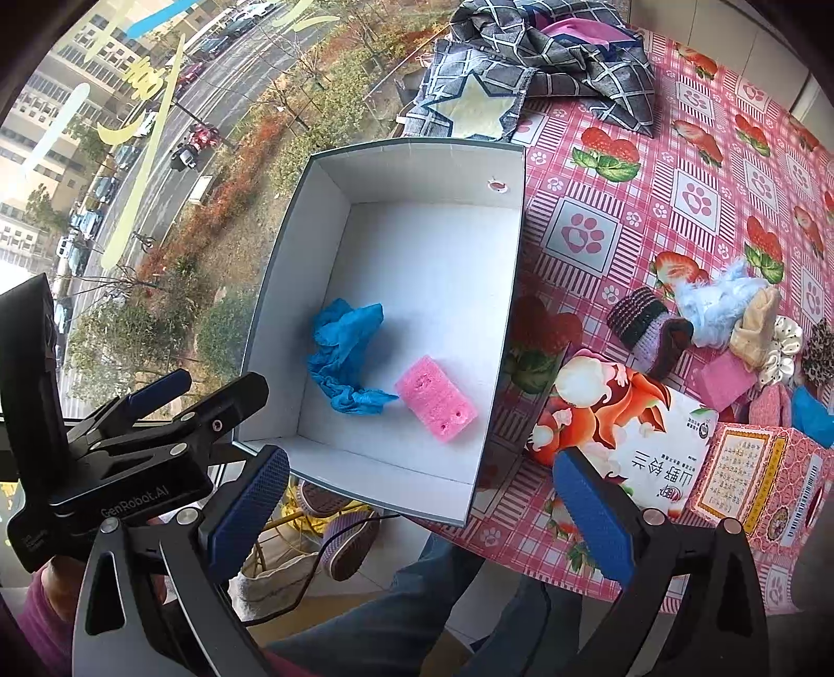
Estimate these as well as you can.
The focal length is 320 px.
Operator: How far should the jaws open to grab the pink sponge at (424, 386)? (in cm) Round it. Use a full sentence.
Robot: The real-world width of the pink sponge at (424, 386) is close to 4 cm.
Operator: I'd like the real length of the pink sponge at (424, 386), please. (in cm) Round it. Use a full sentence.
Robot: At full length, the pink sponge at (424, 386) measures close to 7 cm.
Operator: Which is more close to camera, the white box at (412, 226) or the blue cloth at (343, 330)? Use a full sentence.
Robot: Of the white box at (412, 226) and the blue cloth at (343, 330), nearest the camera position is the blue cloth.
